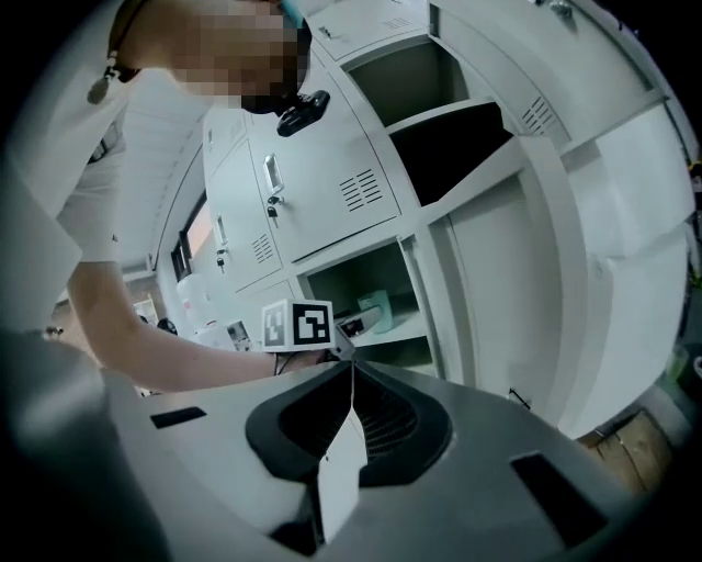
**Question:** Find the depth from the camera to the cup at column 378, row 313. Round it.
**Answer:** Estimated at 12 inches.

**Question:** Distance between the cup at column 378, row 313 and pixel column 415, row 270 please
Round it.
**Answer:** 4 inches or so.

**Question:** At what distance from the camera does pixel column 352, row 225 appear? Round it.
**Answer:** Maybe 12 inches.

